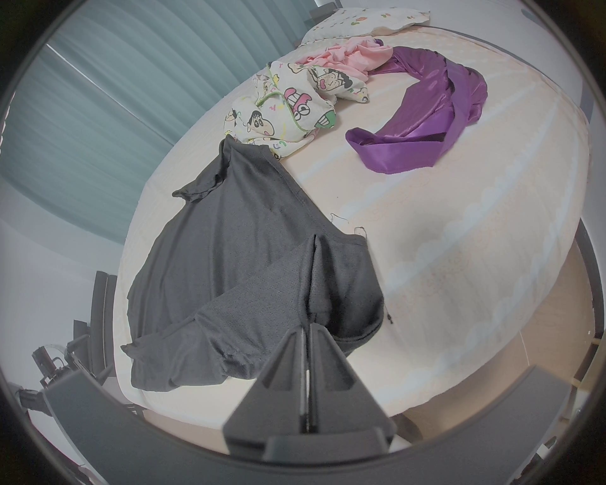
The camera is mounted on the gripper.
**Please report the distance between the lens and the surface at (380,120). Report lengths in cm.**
About 17.3 centimeters

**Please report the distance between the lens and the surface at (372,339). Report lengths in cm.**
About 10.7 centimeters

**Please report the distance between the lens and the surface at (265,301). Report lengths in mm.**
About 132 millimeters

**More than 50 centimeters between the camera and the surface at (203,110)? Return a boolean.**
True

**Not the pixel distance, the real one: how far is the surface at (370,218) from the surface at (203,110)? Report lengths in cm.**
About 163.6 centimeters

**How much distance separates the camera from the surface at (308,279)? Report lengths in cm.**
About 11.8 centimeters

